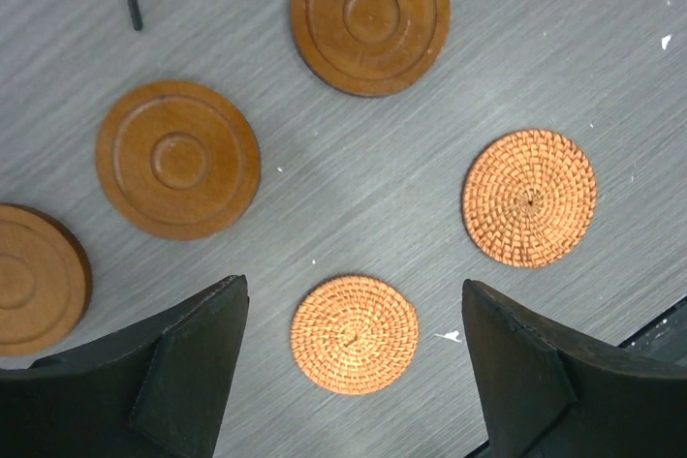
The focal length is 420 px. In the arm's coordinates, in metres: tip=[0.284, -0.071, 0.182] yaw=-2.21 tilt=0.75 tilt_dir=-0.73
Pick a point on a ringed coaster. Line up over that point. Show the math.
Ringed coaster: pixel (176, 150)
Spot straight below the gripper: (337, 230)
Error right in the image ~ -0.112 m
Error up in the image ~ 0.059 m
Image right, in the arm's axes = (cos(yaw), sin(yaw)) = (cos(-2.21), sin(-2.21)) = (-0.597, -0.803)
Image up, in the arm's axes = (-sin(yaw), cos(yaw)) = (0.803, -0.597)
Move = error right * image right + error up * image up = -0.112 * (-0.597, -0.803) + 0.059 * (0.803, -0.597) = (0.114, 0.055) m
Target = tip + move = (0.284, -0.071) + (0.114, 0.055) = (0.398, -0.016) m
Distance to move = sqrt(0.114**2 + 0.055**2) = 0.127 m
Lined up before moving (within 0.02 m)? 0.127 >= 0.02, so no
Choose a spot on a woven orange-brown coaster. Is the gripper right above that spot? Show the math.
Woven orange-brown coaster: pixel (356, 319)
Spot straight below the gripper: (337, 230)
Error right in the image ~ 0.014 m
Error up in the image ~ -0.068 m
Image right, in the arm's axes = (cos(yaw), sin(yaw)) = (cos(-2.21), sin(-2.21)) = (-0.597, -0.803)
Image up, in the arm's axes = (-sin(yaw), cos(yaw)) = (0.803, -0.597)
Move = error right * image right + error up * image up = 0.014 * (-0.597, -0.803) + (-0.068) * (0.803, -0.597) = (-0.063, 0.029) m
Target = tip + move = (0.284, -0.071) + (-0.063, 0.029) = (0.221, -0.042) m
Distance to move = sqrt((-0.063)**2 + 0.029**2) = 0.069 m
Lined up (within 0.02 m)? 0.069 >= 0.02, so no
